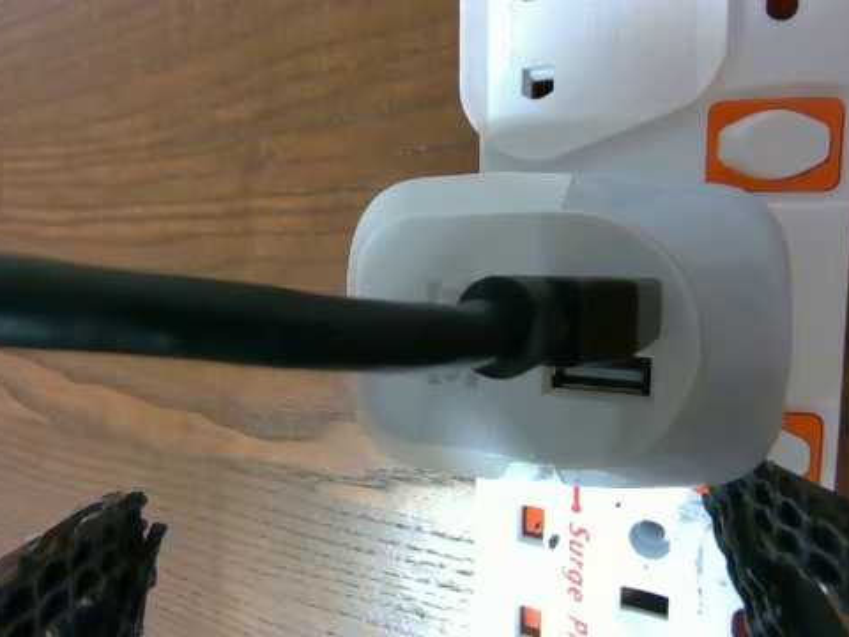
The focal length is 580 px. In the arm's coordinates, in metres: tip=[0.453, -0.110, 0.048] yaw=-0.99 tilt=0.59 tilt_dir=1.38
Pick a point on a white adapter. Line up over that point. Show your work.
White adapter: at (667, 418)
Spot straight below the gripper: (473, 474)
Gap right in the picture ≈ 0.040 m
Gap up in the picture ≈ 0.022 m
Picture right, in the arm's axes = (cos(yaw), sin(yaw)) = (cos(-0.99), sin(-0.99)) = (0.549, -0.836)
Picture up, in the arm's axes = (-sin(yaw), cos(yaw)) = (0.836, 0.549)
Move = gap right × picture right + gap up × picture up = 0.040 × (0.549, -0.836) + 0.022 × (0.836, 0.549) = (0.040, -0.021) m
Target = tip + move = (0.453, -0.110) + (0.040, -0.021) = (0.493, -0.131) m
Length of the move = √(0.040² + (-0.021)²) = 0.045 m
Already lined up (within 0.02 m)? 0.045 ≥ 0.02, so no
